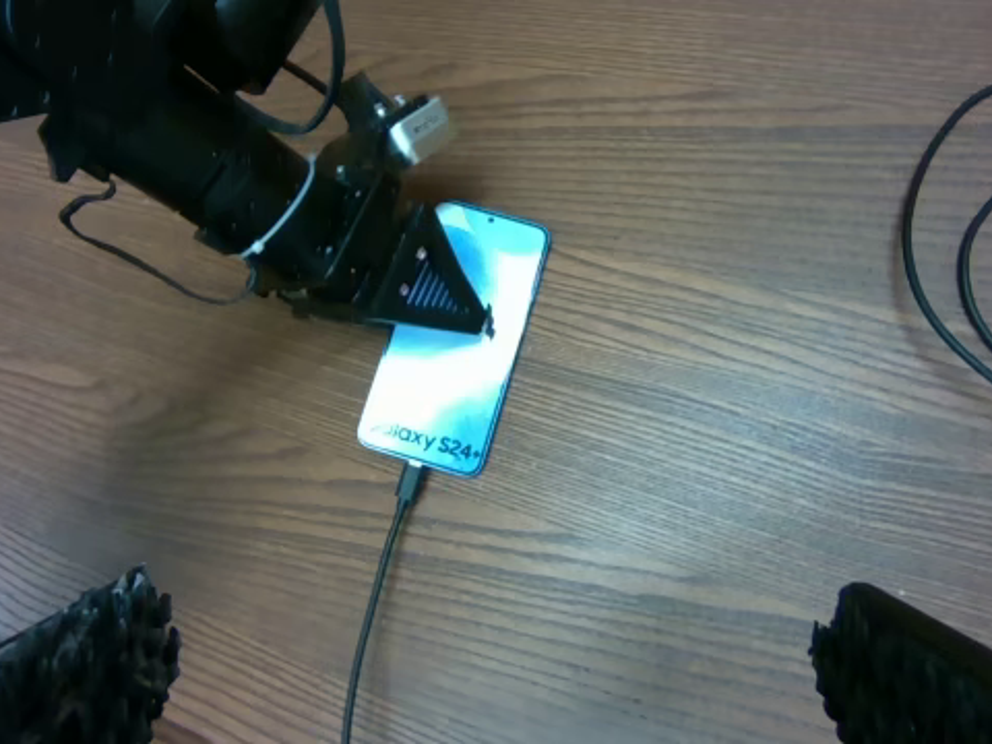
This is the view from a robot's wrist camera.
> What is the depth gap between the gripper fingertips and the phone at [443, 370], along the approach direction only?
Around 11.8in
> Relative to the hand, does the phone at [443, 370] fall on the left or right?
Left
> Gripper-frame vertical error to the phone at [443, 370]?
3.9in down
